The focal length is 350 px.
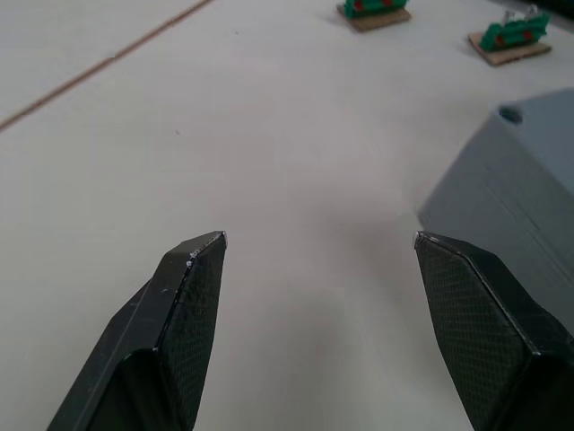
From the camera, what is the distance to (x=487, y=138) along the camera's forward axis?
0.11 metres

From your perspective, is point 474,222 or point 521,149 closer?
point 521,149

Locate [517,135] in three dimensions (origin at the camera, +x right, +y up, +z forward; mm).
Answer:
(66, 23, 101)

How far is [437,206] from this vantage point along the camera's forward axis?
13.4 cm

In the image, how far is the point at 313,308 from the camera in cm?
11.5

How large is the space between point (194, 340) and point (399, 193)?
111 millimetres

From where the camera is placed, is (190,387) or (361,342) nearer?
(190,387)

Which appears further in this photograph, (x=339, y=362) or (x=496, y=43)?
(x=496, y=43)

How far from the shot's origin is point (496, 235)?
0.11 meters

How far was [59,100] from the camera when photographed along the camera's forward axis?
167 millimetres

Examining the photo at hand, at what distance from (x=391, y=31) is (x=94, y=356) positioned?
24.6cm

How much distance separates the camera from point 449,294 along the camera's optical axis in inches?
3.03

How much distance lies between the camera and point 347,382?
0.10m

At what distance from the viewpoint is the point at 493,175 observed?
109 mm

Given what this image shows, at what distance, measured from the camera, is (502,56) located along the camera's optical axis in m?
0.22

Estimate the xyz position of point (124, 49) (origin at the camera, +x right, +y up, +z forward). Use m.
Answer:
(-0.090, 0.091, 0.193)

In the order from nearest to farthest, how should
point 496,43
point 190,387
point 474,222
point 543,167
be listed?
point 190,387
point 543,167
point 474,222
point 496,43

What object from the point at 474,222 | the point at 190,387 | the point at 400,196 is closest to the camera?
the point at 190,387

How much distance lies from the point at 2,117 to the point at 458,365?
0.659 ft

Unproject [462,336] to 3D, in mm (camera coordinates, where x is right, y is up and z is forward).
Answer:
(35, -25, 71)

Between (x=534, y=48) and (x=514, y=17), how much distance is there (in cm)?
4.3

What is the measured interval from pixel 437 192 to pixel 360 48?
0.12m
